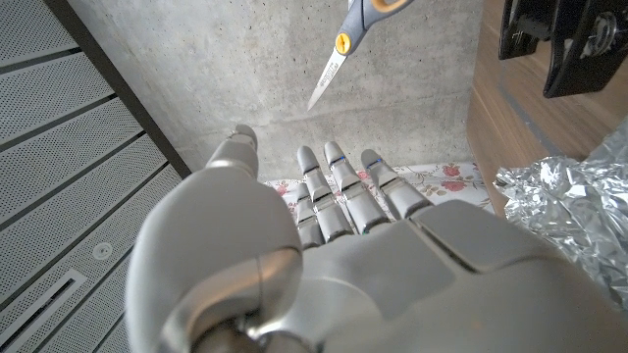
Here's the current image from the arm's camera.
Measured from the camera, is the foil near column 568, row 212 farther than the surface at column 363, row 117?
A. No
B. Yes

A

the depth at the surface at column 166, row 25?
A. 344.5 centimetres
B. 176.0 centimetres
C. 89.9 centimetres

C

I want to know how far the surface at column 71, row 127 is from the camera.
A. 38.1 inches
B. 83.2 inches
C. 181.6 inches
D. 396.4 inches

A

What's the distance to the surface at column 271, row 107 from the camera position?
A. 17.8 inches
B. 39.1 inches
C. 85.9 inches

B

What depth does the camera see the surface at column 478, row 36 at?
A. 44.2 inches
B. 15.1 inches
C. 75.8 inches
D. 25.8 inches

D

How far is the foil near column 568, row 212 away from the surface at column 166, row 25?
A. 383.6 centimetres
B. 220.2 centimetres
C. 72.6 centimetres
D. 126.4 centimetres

D

